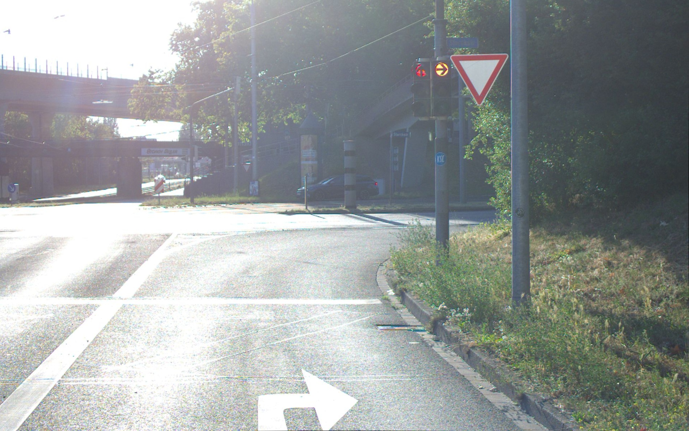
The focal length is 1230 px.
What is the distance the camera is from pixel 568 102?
19.6 m

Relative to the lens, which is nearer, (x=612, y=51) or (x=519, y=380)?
(x=519, y=380)

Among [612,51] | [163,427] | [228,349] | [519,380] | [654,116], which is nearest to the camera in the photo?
[163,427]

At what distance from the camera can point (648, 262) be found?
14.5m

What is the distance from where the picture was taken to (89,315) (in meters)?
13.4

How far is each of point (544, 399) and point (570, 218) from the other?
1290 cm

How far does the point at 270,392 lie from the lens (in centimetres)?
879

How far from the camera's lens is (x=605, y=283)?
13.8m

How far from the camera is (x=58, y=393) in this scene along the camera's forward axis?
28.6 ft

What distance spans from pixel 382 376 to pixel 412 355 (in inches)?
45.6

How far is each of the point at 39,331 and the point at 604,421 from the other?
6.59 meters

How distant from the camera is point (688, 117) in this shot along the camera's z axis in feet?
60.1

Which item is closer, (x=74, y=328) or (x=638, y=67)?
(x=74, y=328)

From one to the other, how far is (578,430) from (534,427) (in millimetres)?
565

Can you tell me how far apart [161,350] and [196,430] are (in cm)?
343

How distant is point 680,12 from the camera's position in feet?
59.9

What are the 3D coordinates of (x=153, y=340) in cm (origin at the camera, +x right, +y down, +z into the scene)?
(-175, 119, 1139)

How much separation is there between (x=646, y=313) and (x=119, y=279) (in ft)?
28.0

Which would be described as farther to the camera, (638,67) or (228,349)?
(638,67)

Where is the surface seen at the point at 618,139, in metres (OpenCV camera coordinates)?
(4.44, -1.14, 19.74)

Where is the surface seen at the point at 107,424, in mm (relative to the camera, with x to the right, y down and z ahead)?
(-1466, 1321, 7685)

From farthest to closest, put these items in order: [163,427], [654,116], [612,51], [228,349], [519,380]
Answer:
[612,51] → [654,116] → [228,349] → [519,380] → [163,427]

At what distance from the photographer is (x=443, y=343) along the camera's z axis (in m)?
11.5
